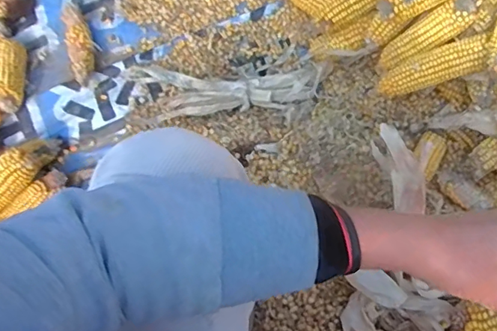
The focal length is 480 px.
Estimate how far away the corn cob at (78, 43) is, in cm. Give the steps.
Endpoints: (66, 2), (86, 85)
Physical size ≈ 14.9 cm
Apparent size = √((86 - 66)² + (85 - 2)²) = 85 px
Depth = focal length × physical size / apparent size = 480 × 14.9 / 85 = 84.1 cm
